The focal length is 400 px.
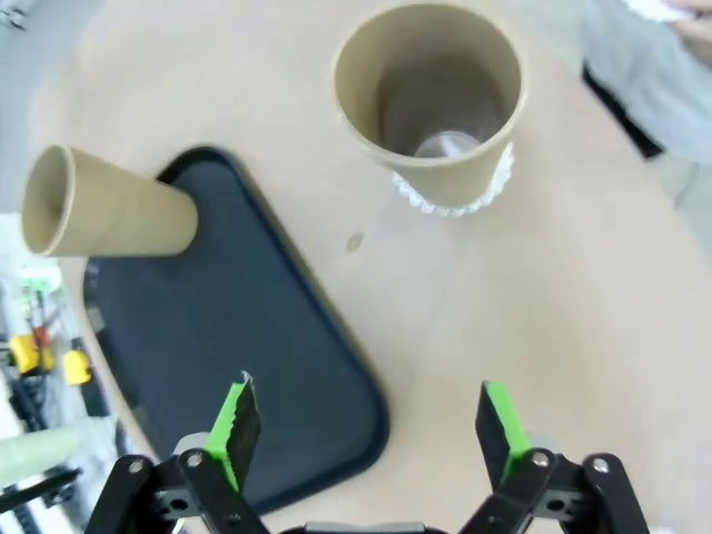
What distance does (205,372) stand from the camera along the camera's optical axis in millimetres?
361

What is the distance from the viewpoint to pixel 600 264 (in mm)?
272

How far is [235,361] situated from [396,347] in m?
0.15

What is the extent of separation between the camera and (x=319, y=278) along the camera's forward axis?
332 mm

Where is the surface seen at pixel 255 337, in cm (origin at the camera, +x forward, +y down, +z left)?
(34.5, 5.2, 9.0)

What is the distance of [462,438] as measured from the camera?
299 millimetres

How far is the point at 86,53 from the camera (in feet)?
1.47

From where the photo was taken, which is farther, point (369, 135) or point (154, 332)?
point (154, 332)

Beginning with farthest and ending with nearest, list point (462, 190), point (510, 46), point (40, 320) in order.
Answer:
point (40, 320)
point (462, 190)
point (510, 46)

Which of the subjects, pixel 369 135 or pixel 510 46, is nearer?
pixel 510 46

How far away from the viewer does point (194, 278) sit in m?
0.36

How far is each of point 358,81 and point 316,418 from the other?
10.38 inches

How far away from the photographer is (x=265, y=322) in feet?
1.12

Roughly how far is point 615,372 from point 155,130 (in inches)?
19.91

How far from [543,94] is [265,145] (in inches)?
9.74

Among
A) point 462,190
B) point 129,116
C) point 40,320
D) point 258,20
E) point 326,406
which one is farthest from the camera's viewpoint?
point 40,320

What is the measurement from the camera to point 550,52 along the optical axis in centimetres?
28.1

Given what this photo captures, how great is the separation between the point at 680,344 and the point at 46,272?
895 mm

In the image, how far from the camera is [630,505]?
66 millimetres

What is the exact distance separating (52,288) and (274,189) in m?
0.58

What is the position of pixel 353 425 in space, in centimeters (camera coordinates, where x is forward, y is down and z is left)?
(31.9, 12.2, 0.4)

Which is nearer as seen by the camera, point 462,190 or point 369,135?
point 369,135

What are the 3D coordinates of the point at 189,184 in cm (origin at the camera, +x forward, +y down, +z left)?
(36.9, -9.3, 16.6)
